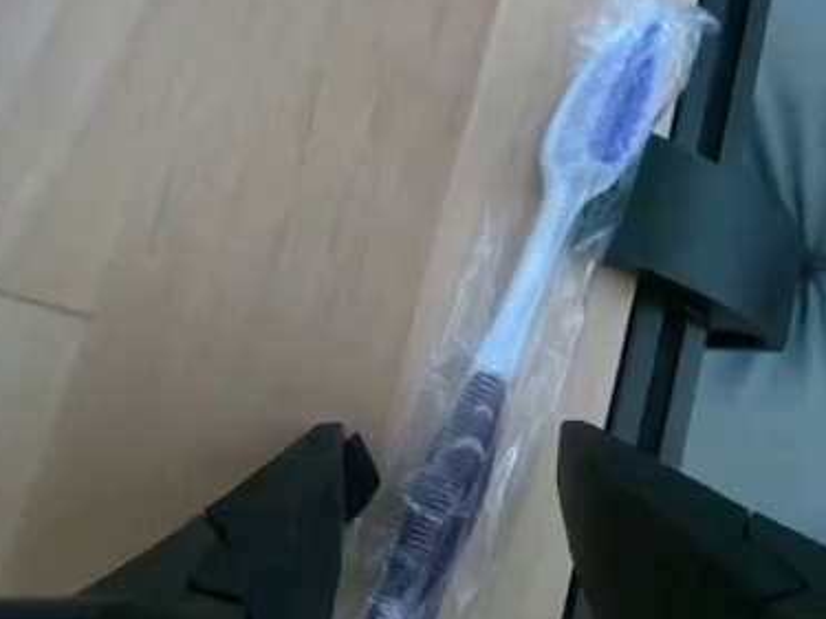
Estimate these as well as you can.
Operator: Which side of the frame, right or left, would you cut away to lose the purple-and-white toothbrush at (549, 205) while keeping the black bracket at (705, 250)?
Robot: left
Operator: From the camera's view, which side of the gripper, right or left, is the same side the black bracket at (705, 250) is on?
Robot: right
Operator: Which border of the image, right or left, is farther from the black frame rail at (650, 360)?
Robot: left
Operator: Would the centre of the photo get closer to the black frame rail at (650, 360) if the black frame rail at (650, 360) were nudged slightly leftward?
Robot: yes
